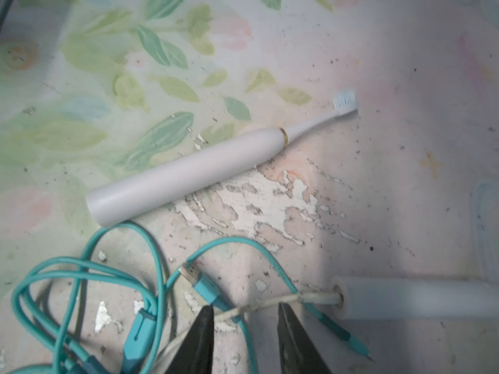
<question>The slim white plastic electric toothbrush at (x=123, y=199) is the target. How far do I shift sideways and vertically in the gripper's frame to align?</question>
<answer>Move the gripper 76 millimeters left and 25 millimeters up.</answer>
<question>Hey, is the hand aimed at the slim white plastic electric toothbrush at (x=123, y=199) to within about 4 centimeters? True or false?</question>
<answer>false</answer>
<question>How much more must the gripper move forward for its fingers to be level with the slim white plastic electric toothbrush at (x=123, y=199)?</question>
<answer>That'd be 56 millimeters.</answer>
